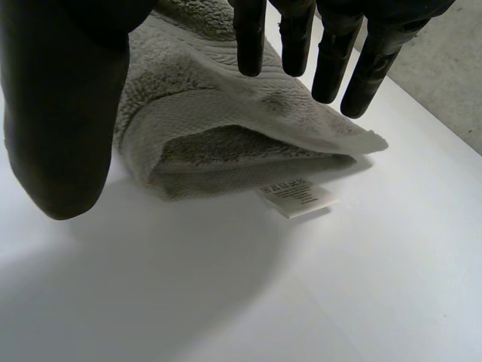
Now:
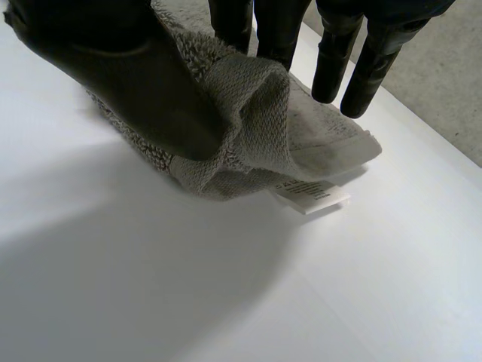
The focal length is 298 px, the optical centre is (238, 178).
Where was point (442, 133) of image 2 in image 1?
[455, 130]
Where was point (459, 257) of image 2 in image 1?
[456, 256]
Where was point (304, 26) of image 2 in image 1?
[317, 21]
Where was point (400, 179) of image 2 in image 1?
[403, 179]
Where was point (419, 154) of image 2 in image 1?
[426, 154]
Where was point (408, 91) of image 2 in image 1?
[421, 87]
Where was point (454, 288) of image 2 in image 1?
[447, 285]
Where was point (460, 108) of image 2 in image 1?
[474, 105]
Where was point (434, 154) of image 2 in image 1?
[442, 152]
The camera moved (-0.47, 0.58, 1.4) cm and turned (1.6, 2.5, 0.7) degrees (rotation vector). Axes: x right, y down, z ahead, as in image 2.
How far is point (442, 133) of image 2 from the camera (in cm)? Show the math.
Same point in image 1: (455, 130)
Lens distortion: small
With the camera's turn undone = (455, 130) rotated by (-1.6, -2.5, -0.7) degrees = (434, 137)
Shift in x = 434 − 442 = -8 px, too small to triangulate
Depth ≈ 53.9 cm
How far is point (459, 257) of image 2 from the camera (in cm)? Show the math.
Same point in image 1: (456, 256)
Lens distortion: small
With the camera's turn undone = (456, 256) rotated by (-1.6, -2.5, -0.7) degrees = (439, 260)
Shift in x = 439 − 459 = -20 px
Pixels from centre = 439 − 238 = 201 px
Depth = (focal length × move right − pixels from centre × move ahead) / shift = (298 × (-0.47) − 201 × 1.4) / (-20) = (-140.06 − 281.4) / (-20) = -421.46 / (-20) = 21.1 cm
